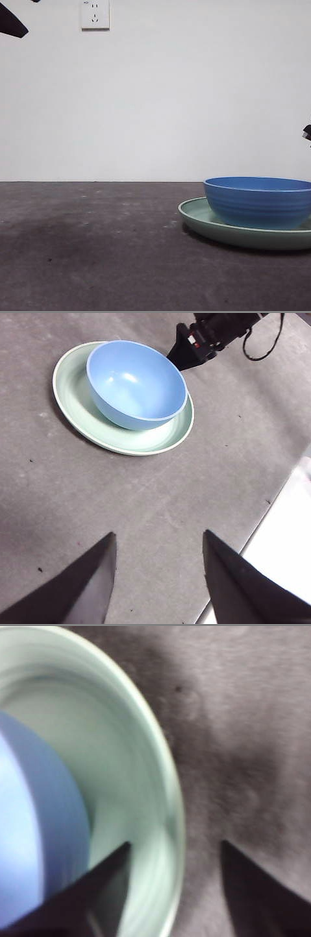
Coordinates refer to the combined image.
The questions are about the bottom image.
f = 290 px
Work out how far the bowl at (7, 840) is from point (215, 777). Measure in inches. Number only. 4.8
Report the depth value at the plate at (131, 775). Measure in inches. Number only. 6.0
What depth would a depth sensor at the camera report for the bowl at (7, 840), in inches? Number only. 6.8
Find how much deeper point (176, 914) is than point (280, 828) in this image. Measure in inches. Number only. 0.8
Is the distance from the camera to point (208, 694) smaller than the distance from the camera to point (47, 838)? no
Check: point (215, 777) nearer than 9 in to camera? yes
